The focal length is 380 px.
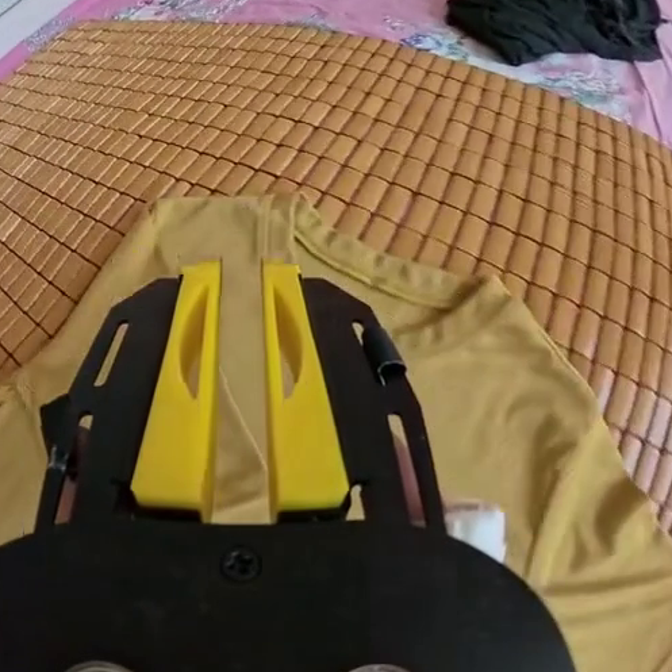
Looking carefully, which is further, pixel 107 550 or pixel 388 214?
pixel 388 214

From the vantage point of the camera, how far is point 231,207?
1.056 ft

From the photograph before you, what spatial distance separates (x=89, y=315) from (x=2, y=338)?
4.30 inches

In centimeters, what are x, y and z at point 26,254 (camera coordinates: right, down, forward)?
(-33.1, -7.7, 30.9)

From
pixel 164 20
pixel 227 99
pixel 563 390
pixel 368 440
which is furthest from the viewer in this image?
pixel 164 20

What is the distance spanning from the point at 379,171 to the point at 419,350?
0.17m

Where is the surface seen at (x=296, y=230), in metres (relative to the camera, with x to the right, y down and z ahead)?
(-0.032, -0.089, 0.314)

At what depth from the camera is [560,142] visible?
0.36 m

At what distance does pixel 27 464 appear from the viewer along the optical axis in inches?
9.31

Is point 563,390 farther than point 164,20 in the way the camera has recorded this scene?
No

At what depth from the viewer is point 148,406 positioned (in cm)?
7.0

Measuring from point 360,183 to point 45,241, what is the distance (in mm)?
339

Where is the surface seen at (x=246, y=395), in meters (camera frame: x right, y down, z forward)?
(-0.063, 0.044, 0.269)

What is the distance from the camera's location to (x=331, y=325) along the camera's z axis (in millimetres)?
94

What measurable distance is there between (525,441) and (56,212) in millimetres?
499

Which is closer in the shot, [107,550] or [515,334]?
[107,550]

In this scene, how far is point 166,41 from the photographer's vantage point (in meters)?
0.45

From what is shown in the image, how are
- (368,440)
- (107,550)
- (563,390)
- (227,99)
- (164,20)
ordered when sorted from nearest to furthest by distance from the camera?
(107,550) → (368,440) → (563,390) → (227,99) → (164,20)

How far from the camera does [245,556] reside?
0.05 m

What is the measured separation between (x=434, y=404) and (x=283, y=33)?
1.719 feet

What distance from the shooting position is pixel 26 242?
12.41 inches

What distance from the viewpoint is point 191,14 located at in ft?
1.58

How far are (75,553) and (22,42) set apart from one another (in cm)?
104.4
